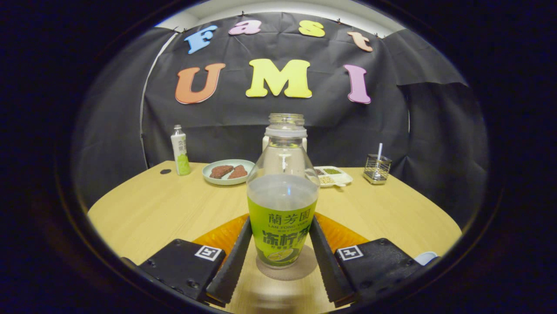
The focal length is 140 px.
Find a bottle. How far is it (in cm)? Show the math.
Pixel: (283, 180)
Edges: (247, 191), (318, 191)
Apparent size = 318 - 247 = 71 px
Actual size ≈ 5.6 cm
Distance from the camera = focal length · actual size / apparent size = 140 · 5.6 / 71 = 11.0 cm
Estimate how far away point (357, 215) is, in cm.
26.5
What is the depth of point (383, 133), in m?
0.678
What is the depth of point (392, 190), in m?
0.377
